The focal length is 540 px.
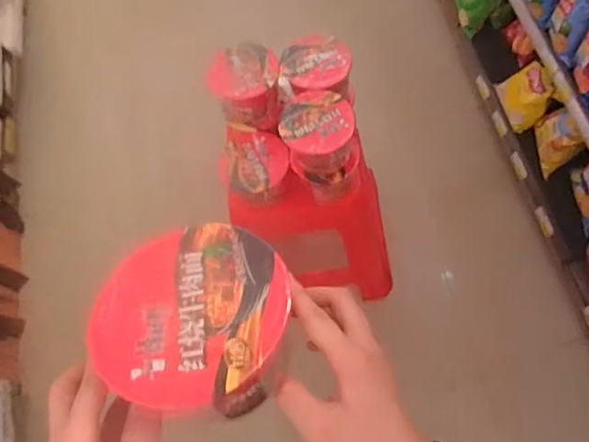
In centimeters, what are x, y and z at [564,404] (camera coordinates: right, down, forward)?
(74.9, 50.3, 141.8)

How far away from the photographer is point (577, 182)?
4.250 ft

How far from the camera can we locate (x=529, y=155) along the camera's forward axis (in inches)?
55.21

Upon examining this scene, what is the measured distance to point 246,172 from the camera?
3.344 ft

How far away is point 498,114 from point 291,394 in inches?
52.83

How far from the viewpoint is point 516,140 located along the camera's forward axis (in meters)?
1.437

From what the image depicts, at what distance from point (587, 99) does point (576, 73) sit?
66 mm

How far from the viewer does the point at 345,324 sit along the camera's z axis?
0.398 metres

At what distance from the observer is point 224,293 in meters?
0.401

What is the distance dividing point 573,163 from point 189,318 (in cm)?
123.1

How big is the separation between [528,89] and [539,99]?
0.157ft

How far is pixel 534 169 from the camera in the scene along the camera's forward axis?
138.8 centimetres

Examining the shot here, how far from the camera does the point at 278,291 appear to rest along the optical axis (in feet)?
1.289

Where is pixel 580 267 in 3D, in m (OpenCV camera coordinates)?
(0.737, 0.119, 1.291)

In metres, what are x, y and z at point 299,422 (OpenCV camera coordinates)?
(0.007, 0.129, 0.364)

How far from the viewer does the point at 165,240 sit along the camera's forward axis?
42.6 cm

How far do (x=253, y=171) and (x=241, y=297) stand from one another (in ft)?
2.091

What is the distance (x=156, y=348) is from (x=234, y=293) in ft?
0.198
